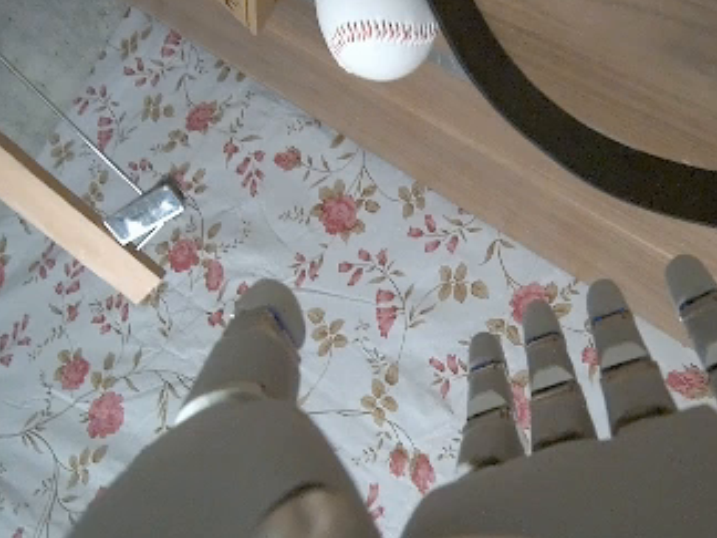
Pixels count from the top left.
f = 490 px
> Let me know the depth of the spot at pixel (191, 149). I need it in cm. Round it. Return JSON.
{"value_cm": 85}
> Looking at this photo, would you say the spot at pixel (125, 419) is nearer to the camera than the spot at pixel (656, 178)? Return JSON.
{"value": false}
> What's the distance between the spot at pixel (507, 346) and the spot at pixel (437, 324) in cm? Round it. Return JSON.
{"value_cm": 9}
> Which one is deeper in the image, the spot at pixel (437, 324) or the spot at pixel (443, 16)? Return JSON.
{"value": "spot at pixel (437, 324)"}
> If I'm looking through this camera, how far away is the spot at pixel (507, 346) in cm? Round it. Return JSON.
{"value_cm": 55}
